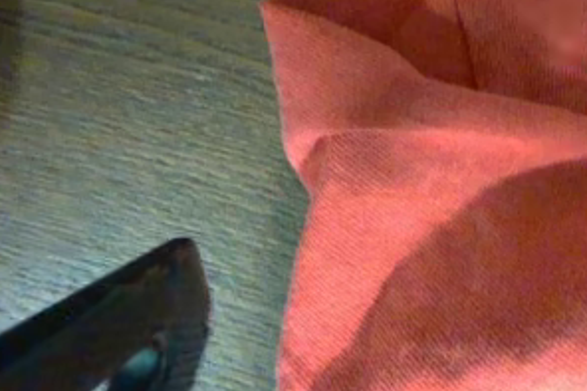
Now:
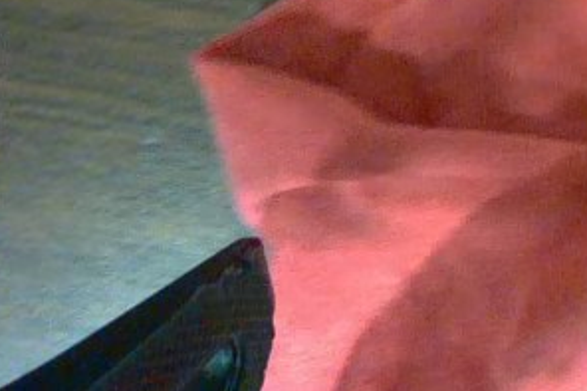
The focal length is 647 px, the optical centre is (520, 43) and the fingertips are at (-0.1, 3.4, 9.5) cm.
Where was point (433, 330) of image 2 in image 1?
[459, 280]
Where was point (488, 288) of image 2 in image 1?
[514, 247]
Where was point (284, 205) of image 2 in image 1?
[332, 148]
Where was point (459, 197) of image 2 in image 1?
[493, 159]
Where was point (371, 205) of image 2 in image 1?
[413, 157]
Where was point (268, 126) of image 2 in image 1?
[324, 73]
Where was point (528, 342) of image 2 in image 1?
[552, 301]
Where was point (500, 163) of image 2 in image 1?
[535, 132]
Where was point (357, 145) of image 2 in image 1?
[405, 100]
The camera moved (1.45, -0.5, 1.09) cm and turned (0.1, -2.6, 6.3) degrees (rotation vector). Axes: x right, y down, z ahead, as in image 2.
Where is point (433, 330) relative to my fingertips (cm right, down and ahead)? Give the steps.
Match in image 1: (459, 280)
Lens distortion: small
With the camera's turn undone = (459, 280) rotated by (-0.1, 2.6, -6.3) degrees = (515, 284)
Parallax in x = 515 - 433 = 82 px
Pixels from centre = 515 - 520 = -5 px
Depth = (focal length * move right - pixels from centre * move ahead) / parallax = (647 * 1.45 - (-5) * 1.09) / 82 = (938.15 - (-5.45)) / 82 = 943.6 / 82 = 11.5 cm
Right of the camera = (x - centre x) * depth / focal length = (433 - 520) * 11.5 / 647 = -1.5 cm
Down from the camera = (y - centre y) * depth / focal length = (330 - 43) * 11.5 / 647 = 5.1 cm
From the fingertips = (right, down, depth) - fingertips = (-1.5, 5.1, 11.5) - (-0.1, 3.4, 9.5) = (-1.4, 1.7, 2.0) cm
Between the fingers? no
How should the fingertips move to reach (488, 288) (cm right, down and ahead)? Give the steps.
Match in image 1: (514, 247)
Lens distortion: small
With the camera's turn undone = (514, 247) rotated by (-0.1, 2.6, -6.3) degrees = (566, 246)
Parallax in x = 566 - 488 = 78 px
Pixels from centre = 566 - 520 = 46 px
Depth = (focal length * move right - pixels from centre * move ahead) / parallax = (647 * 1.45 - 46 * 1.09) / 78 = (938.15 - 50.14) / 78 = 888.01 / 78 = 11.4 cm
Right of the camera = (x - centre x) * depth / focal length = (488 - 520) * 11.4 / 647 = -0.6 cm
Down from the camera = (y - centre y) * depth / focal length = (288 - 43) * 11.4 / 647 = 4.3 cm
From the fingertips = (right, down, depth) - fingertips = (-0.6, 4.3, 11.4) - (-0.1, 3.4, 9.5) = (-0.5, 0.9, 1.9) cm
Between the fingers? maybe
